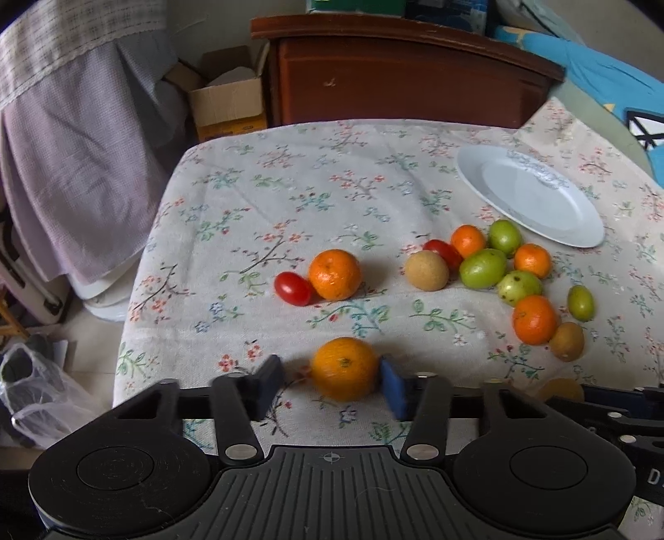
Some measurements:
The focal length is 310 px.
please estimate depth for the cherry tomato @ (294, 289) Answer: 0.192 m.
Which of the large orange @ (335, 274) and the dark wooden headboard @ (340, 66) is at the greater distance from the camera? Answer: The dark wooden headboard.
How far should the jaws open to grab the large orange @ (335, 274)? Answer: 0.033 m.
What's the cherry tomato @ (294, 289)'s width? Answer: 0.018 m.
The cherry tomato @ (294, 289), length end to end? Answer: 0.026 m.
